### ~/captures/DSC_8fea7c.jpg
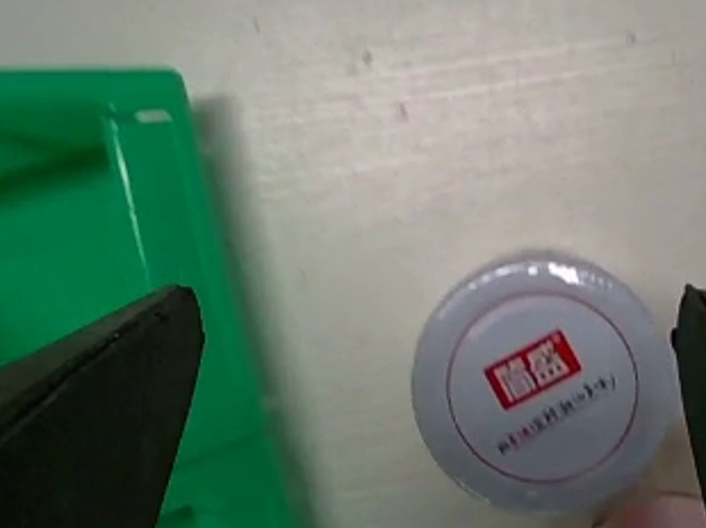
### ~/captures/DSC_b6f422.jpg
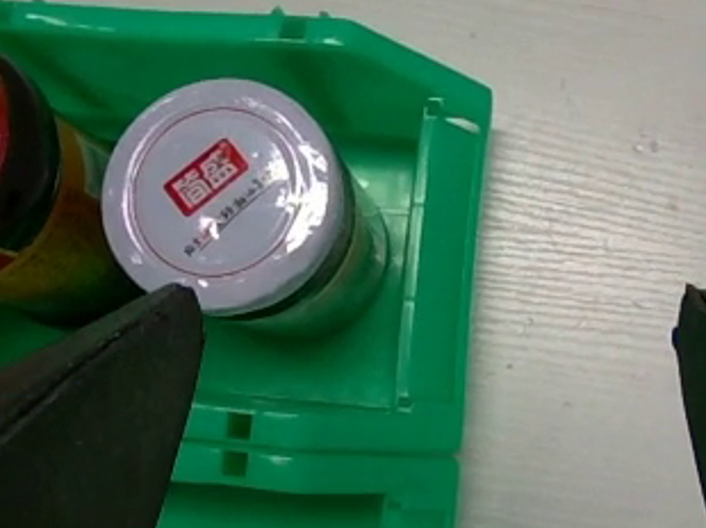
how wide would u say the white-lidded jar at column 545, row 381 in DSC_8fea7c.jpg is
2.4 inches.

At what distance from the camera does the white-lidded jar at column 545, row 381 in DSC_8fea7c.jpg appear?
8.2 inches.

